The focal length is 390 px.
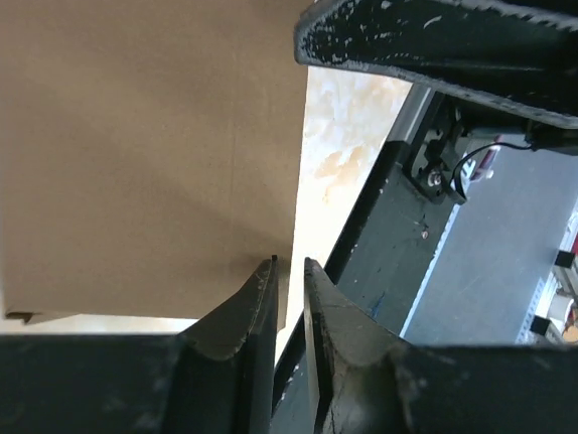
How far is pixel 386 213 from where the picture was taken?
332 millimetres

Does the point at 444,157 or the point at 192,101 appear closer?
the point at 192,101

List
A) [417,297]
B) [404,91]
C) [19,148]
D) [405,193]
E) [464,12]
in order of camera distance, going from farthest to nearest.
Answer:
[417,297] → [405,193] → [404,91] → [19,148] → [464,12]

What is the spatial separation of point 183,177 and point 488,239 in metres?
0.441

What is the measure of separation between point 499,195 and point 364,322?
1.518 feet

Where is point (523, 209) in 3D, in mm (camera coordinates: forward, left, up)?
(539, -322, 10)

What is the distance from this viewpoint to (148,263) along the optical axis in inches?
5.84

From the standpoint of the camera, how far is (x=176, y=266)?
0.488 feet

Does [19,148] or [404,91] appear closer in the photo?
[19,148]

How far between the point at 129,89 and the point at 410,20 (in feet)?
0.308

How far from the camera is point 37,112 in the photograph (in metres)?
0.134

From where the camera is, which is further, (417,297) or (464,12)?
(417,297)

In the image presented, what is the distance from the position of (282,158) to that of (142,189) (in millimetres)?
53

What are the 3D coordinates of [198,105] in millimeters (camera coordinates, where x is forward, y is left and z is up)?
(139, 32, 39)

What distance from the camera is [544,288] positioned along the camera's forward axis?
0.680m

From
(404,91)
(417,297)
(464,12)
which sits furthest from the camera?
(417,297)

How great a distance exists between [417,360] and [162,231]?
128 mm

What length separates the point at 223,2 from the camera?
0.132 metres

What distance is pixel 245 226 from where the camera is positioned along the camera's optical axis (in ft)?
0.485

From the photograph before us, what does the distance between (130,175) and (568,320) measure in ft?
2.967

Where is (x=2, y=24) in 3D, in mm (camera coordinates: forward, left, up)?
(127, 94, 63)

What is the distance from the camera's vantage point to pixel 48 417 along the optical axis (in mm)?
30

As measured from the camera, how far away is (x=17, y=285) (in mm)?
143
